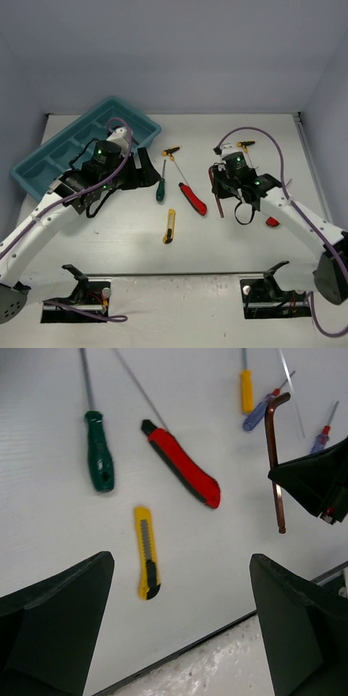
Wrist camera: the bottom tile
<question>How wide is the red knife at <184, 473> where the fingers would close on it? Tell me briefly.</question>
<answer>roughly 3.1 cm</answer>
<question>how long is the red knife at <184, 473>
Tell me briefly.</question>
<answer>It's 15.8 cm long.</answer>
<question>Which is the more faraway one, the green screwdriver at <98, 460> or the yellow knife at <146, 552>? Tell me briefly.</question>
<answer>I think the yellow knife.</answer>
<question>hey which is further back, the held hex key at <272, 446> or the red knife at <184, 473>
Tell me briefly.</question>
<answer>The red knife is the more distant one.</answer>
